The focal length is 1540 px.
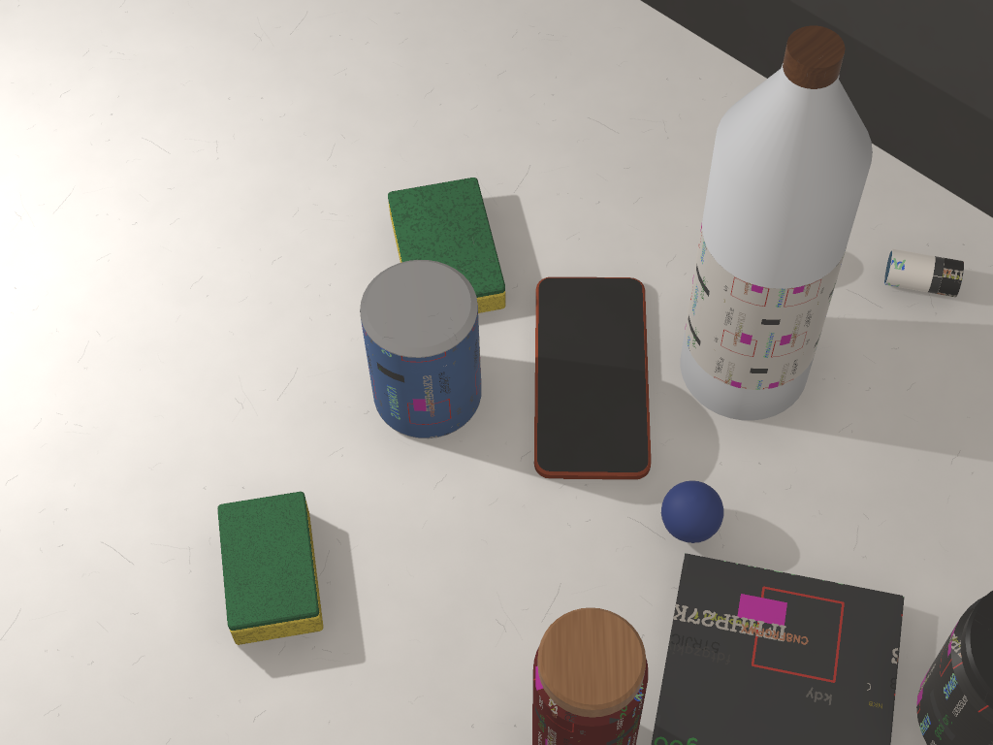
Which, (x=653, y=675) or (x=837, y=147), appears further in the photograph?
(x=653, y=675)

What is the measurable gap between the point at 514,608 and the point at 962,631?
274 millimetres

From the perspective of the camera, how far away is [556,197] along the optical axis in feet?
3.756

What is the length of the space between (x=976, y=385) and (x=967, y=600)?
6.37 inches

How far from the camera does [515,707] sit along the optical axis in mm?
937

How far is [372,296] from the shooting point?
38.03 inches

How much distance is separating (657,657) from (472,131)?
44.3cm

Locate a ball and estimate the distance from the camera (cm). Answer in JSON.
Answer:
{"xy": [692, 511], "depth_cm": 96.3}

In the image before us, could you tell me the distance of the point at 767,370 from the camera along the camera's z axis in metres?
0.986

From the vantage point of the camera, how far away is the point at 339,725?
933 mm

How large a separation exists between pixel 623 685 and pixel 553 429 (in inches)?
10.71

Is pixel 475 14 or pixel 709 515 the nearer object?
pixel 709 515

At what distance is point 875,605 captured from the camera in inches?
37.55

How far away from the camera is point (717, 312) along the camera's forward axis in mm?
956

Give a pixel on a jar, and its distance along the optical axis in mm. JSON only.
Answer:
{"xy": [589, 681], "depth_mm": 790}

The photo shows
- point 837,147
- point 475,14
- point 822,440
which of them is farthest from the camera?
point 475,14

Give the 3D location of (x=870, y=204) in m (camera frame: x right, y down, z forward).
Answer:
(0.276, -0.124, 1.137)

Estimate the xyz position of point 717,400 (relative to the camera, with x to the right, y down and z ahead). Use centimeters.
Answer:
(14.8, 1.9, 103.1)

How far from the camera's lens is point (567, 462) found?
101.7cm
